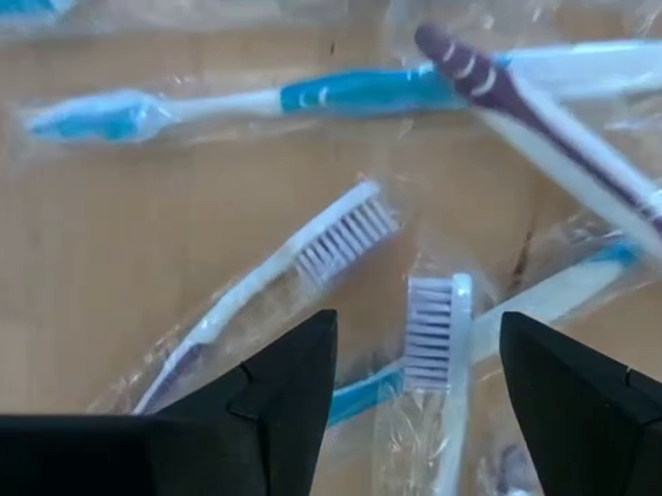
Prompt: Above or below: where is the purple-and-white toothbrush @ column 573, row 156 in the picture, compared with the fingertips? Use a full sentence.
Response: The purple-and-white toothbrush @ column 573, row 156 appears above the fingertips in the picture.

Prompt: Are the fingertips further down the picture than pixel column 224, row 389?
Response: No.

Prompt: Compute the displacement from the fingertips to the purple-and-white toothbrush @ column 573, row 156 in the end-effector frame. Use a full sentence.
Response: I can touch the purple-and-white toothbrush @ column 573, row 156 with my fingertips by moving 1.4 inches to the right, 1.6 inches up and 0.4 inches forward.

